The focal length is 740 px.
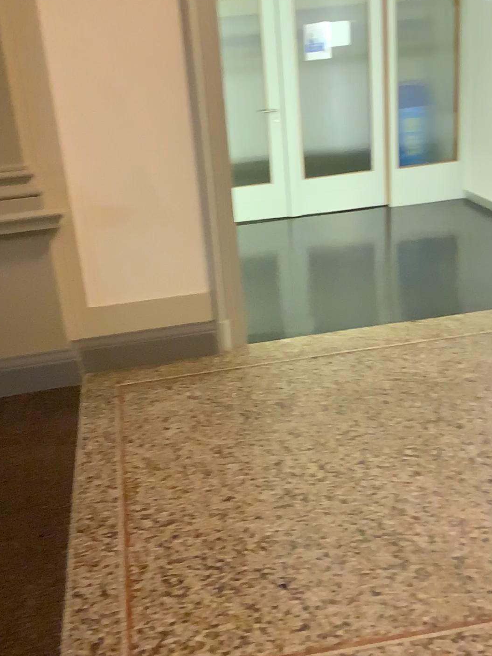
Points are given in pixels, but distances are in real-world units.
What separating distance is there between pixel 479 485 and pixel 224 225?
1856 millimetres

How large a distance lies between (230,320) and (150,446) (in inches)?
42.6

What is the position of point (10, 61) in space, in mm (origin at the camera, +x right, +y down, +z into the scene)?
(-1094, -1237, 3349)

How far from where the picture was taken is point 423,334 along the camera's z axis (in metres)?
4.00

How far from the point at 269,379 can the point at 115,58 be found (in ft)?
5.62

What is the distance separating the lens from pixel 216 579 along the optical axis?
7.58 feet

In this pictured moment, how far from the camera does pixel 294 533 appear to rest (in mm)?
2499

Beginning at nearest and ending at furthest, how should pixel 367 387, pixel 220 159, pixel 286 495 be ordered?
pixel 286 495, pixel 367 387, pixel 220 159

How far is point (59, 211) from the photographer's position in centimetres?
364

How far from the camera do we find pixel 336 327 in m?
4.28

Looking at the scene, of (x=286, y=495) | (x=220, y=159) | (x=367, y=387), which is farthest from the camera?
(x=220, y=159)

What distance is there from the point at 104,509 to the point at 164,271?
1.50 meters

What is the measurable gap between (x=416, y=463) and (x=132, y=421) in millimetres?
1250

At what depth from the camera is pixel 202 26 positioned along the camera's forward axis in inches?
136

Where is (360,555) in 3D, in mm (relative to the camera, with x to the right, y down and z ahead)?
(356, 708, 2375)

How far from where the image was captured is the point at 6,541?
257cm

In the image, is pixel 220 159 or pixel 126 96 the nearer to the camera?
pixel 126 96

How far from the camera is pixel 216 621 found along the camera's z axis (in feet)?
7.04

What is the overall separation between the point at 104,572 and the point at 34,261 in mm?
1766

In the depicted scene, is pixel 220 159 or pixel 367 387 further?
pixel 220 159

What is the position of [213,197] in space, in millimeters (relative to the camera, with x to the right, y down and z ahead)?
(-168, -667, 3774)

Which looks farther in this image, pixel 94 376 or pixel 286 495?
pixel 94 376

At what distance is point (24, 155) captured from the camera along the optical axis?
138 inches
